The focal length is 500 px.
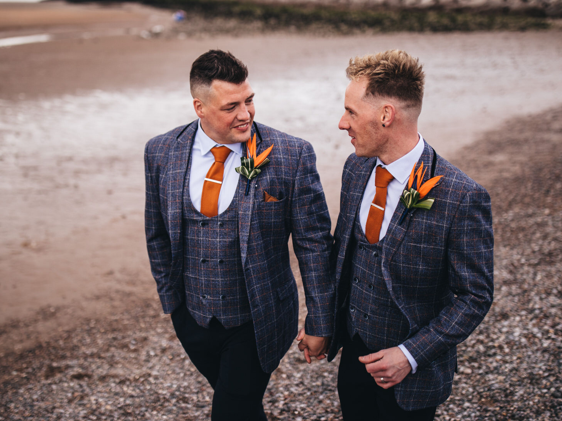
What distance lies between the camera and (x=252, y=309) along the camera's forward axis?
268cm

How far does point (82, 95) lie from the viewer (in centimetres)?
1472

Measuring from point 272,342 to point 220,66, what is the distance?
1507 mm

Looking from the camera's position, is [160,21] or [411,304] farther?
[160,21]

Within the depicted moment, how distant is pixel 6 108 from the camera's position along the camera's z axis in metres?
13.2

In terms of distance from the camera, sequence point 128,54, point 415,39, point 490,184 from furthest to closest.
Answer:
point 415,39, point 128,54, point 490,184

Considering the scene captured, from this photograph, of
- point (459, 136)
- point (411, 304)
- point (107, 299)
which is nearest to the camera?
point (411, 304)

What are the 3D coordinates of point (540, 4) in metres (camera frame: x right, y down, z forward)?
(16.27, -12.96, 32.31)

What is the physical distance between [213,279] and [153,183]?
68 cm

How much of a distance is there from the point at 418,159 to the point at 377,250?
0.47 metres

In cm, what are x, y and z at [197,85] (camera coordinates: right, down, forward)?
(-45, -67, 268)

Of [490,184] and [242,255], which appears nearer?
[242,255]

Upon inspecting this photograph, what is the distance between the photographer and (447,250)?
2.35 meters

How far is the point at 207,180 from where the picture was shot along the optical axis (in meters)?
2.72

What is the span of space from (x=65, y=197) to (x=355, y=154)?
6.91 m

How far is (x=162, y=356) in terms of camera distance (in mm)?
4491

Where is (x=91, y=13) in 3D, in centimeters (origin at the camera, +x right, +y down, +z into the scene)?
(-1689, -1757, 4379)

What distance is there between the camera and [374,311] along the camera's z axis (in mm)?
2545

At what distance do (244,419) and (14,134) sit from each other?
35.6 feet

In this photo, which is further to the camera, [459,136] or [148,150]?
[459,136]

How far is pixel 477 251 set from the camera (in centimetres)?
226

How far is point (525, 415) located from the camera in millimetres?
3763

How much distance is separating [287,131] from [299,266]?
351 inches
